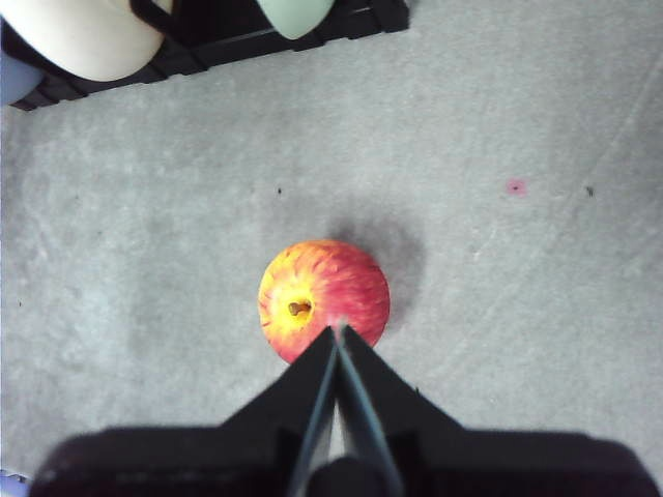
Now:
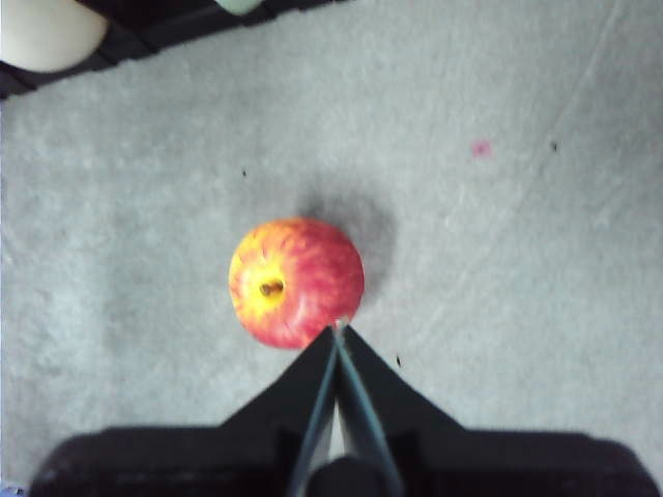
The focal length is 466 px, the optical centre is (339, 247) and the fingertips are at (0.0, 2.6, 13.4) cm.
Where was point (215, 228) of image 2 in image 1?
[247, 242]
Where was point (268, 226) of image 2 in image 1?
[301, 246]
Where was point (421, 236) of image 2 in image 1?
[449, 268]
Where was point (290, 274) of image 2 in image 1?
[319, 296]
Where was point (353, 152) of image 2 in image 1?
[388, 179]
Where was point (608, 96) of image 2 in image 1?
[648, 146]
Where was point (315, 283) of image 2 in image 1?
[343, 306]
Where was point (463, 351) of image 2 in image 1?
[484, 389]
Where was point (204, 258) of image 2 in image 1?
[233, 270]
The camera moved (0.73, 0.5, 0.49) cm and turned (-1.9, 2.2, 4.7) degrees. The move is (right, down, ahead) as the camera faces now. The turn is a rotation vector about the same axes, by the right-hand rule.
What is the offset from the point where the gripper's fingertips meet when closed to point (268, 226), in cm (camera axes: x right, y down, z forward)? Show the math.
Match in image 1: (301, 246)
Lens distortion: small
Corrected for the turn = (301, 246) rotated by (1.9, -2.2, -4.7) degrees = (282, 234)
Parallax in x = 282 − 268 = 14 px
Pixels from centre = 282 − 339 = -57 px
Depth = (focal length × move right − pixels from centre × move ahead) / parallax = (466 × 0.73 − (-57) × 0.49) / 14 = (340.18 − (-27.93)) / 14 = 368.11 / 14 = 26.3 cm
Right of the camera = (x − centre x) × depth / focal length = (268 − 339) × 26.3 / 466 = -4.0 cm
Down from the camera = (y − centre y) × depth / focal length = (226 − 247) × 26.3 / 466 = -1.2 cm
From the fingertips = (right, down, depth) − fingertips = (-4.0, -1.2, 26.3) − (0.0, 2.6, 13.4) = (-4.0, -3.8, 12.9) cm
Is that point where the fingertips would close? no
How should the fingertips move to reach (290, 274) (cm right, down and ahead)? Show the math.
Match in image 1: (319, 296)
Lens distortion: small
Corrected for the turn = (319, 296) rotated by (1.9, -2.2, -4.7) degrees = (305, 283)
Parallax in x = 305 − 290 = 15 px
Pixels from centre = 305 − 339 = -34 px
Depth = (focal length × move right − pixels from centre × move ahead) / parallax = (466 × 0.73 − (-34) × 0.49) / 15 = (340.18 − (-16.66)) / 15 = 356.84 / 15 = 23.8 cm
Right of the camera = (x − centre x) × depth / focal length = (290 − 339) × 23.8 / 466 = -2.5 cm
Down from the camera = (y − centre y) × depth / focal length = (274 − 247) × 23.8 / 466 = 1.4 cm
From the fingertips = (right, down, depth) − fingertips = (-2.5, 1.4, 23.8) − (0.0, 2.6, 13.4) = (-2.5, -1.2, 10.4) cm
Is that point where the fingertips would close? no
